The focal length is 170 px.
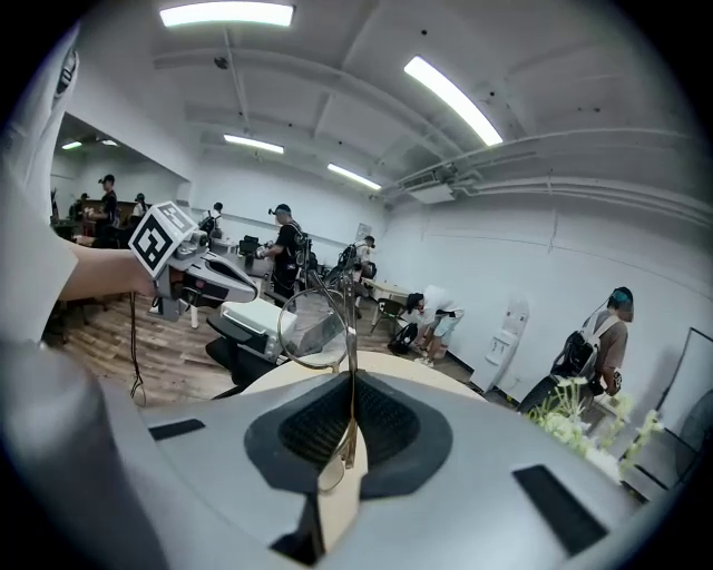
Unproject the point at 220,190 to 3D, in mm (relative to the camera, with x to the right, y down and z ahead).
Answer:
(-3249, -2342, 3015)

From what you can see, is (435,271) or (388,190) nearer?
(435,271)

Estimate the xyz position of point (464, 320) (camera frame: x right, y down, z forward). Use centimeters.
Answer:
(173.3, 50.5, 240.0)

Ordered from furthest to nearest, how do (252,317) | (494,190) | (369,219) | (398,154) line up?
(369,219) > (398,154) > (494,190) > (252,317)

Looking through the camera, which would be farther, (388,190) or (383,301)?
(388,190)

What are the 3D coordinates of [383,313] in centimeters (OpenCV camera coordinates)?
(47.1, 42.1, 280.1)

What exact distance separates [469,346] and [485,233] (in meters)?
1.826

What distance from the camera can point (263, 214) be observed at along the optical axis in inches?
140.87

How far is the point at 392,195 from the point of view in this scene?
3857mm

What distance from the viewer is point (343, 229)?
4.394m

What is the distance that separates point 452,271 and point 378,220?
2749 mm

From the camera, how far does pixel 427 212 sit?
3488mm

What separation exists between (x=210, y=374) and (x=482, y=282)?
3434 mm

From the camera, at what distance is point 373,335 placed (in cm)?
270.1

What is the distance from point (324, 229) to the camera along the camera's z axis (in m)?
4.221

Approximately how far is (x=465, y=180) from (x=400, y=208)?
244.2 centimetres

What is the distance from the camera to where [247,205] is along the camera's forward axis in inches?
133.02

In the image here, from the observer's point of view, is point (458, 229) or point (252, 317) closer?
point (252, 317)

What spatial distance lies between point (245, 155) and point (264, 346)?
4.652 meters

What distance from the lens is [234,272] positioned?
22.3 centimetres

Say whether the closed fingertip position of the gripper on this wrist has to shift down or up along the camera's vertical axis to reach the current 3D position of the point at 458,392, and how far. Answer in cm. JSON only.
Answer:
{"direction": "down", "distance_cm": 41.4}

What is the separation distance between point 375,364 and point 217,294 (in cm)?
68.0

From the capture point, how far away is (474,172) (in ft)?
6.319

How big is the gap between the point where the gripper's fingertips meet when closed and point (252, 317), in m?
0.963

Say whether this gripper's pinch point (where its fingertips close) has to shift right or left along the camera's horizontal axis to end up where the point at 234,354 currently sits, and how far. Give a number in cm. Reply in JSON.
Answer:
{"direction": "left", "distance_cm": 58.4}

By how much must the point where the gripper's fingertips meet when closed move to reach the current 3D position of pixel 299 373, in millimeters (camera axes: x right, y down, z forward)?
(-193, 247, 432)

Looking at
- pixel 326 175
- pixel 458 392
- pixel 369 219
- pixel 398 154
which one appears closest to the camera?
pixel 458 392
